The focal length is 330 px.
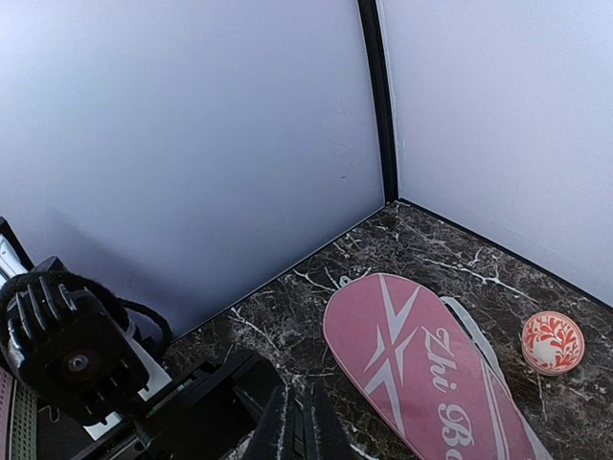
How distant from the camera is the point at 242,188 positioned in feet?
2.11

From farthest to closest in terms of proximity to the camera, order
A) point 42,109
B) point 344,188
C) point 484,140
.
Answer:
1. point 344,188
2. point 484,140
3. point 42,109

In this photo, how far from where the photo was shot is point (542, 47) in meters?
0.38

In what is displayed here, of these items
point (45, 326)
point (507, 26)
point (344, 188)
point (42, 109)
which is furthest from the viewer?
point (344, 188)

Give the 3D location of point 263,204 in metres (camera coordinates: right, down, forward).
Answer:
(-0.070, -0.055, 0.688)

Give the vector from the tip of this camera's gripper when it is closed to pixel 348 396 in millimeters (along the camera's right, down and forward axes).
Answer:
(80, 209, 377)

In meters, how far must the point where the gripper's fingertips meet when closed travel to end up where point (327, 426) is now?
0.03

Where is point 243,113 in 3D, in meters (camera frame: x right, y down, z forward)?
(-0.100, -0.218, 0.580)

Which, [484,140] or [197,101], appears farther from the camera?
[484,140]

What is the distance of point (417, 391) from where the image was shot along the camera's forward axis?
443mm

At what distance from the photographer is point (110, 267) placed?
0.54 meters

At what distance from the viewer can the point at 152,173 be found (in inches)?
20.74

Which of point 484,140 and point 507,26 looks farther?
point 484,140

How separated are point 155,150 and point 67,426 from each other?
1.934 ft

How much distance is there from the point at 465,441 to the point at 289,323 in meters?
0.38

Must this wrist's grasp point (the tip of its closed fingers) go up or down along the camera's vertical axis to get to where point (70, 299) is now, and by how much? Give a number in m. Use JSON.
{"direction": "up", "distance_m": 0.031}

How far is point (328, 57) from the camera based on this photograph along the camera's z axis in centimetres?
63.2

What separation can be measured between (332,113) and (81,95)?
0.51m

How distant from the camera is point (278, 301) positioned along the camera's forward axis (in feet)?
2.18

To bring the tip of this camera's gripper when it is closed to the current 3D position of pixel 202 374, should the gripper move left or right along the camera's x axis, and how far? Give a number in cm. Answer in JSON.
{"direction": "left", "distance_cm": 4.6}

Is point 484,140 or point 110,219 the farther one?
point 484,140

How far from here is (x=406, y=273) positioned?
648 mm

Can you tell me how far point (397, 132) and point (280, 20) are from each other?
40.3 cm

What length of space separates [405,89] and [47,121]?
0.72m

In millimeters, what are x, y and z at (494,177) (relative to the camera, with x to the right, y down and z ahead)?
(412, -111, 596)

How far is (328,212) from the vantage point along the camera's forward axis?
2.652 ft

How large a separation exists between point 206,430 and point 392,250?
2.081 feet
